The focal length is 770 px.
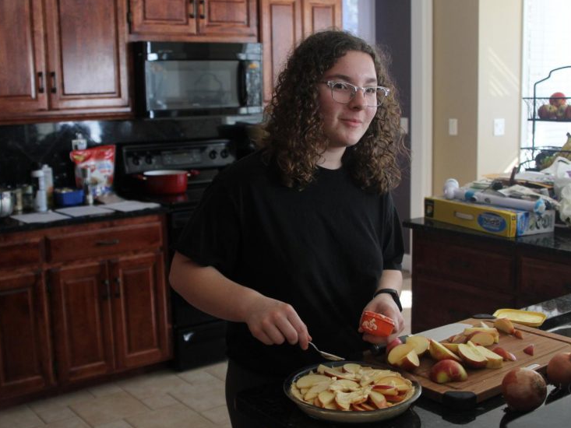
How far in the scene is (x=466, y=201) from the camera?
3138mm

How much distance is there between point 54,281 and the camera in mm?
3550

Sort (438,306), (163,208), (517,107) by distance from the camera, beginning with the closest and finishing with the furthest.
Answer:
(438,306)
(163,208)
(517,107)

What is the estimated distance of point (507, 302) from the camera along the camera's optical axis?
290 cm

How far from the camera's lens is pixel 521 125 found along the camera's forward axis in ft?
17.6

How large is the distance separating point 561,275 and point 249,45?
7.36 feet

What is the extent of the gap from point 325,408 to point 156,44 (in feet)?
9.90

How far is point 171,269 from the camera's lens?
1724 mm

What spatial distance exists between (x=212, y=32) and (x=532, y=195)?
6.55ft

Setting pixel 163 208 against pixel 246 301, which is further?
pixel 163 208

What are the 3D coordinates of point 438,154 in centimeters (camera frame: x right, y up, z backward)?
(108, 42, -547)

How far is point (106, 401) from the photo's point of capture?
3.65 m

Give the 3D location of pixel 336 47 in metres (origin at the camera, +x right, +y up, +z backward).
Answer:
(0.11, 0.36, -1.66)

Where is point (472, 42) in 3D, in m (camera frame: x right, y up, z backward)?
(1.23, 1.13, -5.10)

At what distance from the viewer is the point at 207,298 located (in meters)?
1.60

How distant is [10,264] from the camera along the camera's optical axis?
343 cm

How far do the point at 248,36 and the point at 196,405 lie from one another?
2.03m

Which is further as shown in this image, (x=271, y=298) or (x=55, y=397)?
(x=55, y=397)

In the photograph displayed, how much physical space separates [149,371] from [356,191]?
254cm

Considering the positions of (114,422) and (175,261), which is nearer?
(175,261)

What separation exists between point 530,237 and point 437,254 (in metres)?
0.42

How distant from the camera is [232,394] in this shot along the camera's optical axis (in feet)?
5.70

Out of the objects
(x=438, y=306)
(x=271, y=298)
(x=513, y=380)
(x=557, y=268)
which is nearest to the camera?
(x=513, y=380)
